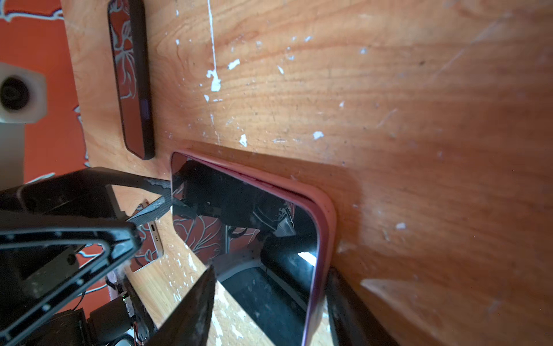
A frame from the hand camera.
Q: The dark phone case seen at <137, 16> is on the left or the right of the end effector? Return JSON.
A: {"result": "left"}
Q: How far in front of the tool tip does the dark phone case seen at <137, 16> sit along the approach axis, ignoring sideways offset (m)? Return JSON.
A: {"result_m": 0.16}
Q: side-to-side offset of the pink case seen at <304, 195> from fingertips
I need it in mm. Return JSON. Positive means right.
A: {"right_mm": 17}
